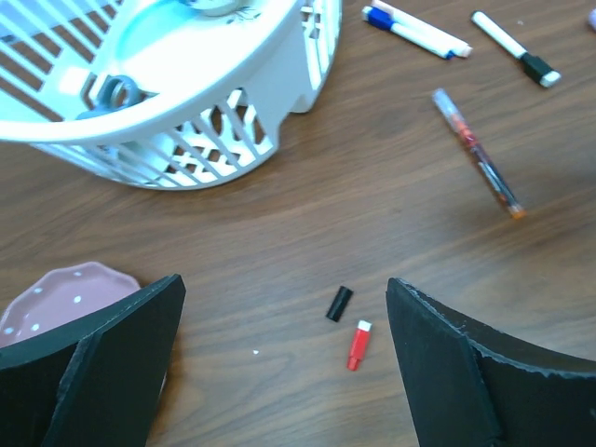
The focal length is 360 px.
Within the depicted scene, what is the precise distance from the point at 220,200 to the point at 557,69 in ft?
1.154

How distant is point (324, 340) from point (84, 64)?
0.406 meters

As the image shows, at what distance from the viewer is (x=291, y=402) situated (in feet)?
0.994

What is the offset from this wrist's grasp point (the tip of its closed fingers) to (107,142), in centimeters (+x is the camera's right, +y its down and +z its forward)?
(-12.2, -8.0, 9.1)

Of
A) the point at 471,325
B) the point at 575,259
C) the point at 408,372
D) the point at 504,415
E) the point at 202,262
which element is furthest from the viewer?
the point at 202,262

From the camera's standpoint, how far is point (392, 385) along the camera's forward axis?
291 millimetres

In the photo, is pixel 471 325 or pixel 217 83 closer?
pixel 471 325

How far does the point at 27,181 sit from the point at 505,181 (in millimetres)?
529

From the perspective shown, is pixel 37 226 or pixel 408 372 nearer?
pixel 408 372

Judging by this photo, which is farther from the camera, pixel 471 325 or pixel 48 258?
pixel 48 258

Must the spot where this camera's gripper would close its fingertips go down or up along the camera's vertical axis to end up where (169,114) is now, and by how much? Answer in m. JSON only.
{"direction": "up", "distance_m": 0.094}

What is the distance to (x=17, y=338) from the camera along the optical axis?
1.182ft

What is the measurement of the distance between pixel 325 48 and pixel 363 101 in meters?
0.064

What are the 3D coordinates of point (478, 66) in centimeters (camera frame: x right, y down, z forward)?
(17.4, -16.0, 36.0)

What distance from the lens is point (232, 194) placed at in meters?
0.374

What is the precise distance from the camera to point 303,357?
312 millimetres

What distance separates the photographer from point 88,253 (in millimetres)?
388

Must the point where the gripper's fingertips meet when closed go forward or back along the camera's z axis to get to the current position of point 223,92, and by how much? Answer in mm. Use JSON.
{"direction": "forward", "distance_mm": 90}

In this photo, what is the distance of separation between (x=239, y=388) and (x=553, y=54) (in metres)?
0.429

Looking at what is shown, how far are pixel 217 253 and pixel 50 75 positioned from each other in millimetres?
268

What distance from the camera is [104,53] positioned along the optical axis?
429 millimetres

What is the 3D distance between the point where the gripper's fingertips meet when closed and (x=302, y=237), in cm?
19.7

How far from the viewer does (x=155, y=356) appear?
0.121m

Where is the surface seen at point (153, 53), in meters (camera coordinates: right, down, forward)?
(-0.167, -0.192, 0.399)

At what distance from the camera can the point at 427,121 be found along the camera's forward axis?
0.353 meters

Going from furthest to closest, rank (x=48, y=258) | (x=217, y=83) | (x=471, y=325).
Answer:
(x=48, y=258), (x=217, y=83), (x=471, y=325)

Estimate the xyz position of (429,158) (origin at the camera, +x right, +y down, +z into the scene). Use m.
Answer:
(0.119, -0.064, 0.342)
